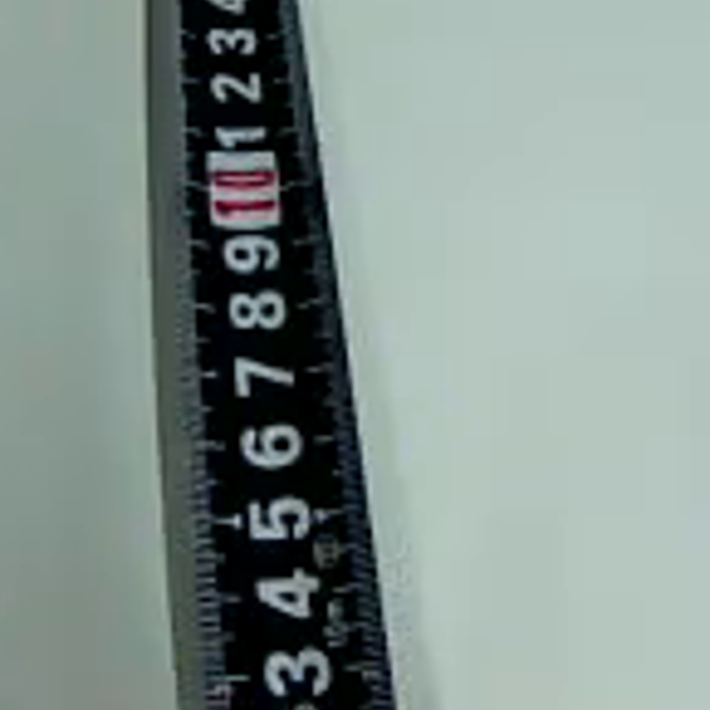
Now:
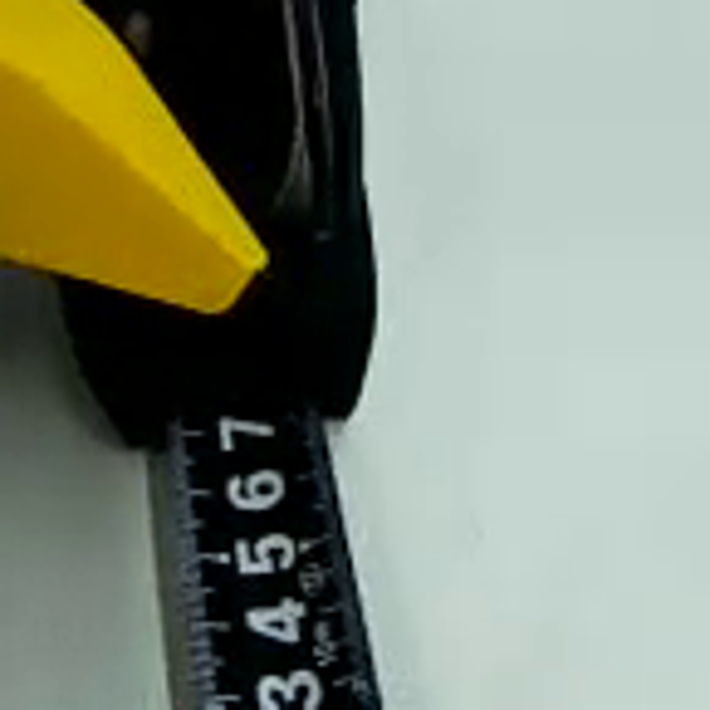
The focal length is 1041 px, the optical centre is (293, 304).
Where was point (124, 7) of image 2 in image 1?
out of view
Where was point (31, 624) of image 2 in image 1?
out of view
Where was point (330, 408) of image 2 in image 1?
out of view
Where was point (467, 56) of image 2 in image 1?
out of view
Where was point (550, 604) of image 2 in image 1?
out of view
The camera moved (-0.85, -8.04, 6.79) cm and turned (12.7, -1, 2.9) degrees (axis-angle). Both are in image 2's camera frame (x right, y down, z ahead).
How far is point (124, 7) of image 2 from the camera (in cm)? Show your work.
Match in image 1: out of view, so can't triangulate
Estimated depth ≈ 11.9 cm
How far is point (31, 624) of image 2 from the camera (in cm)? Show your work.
Match in image 1: out of view, so can't triangulate
Estimated depth ≈ 14.3 cm
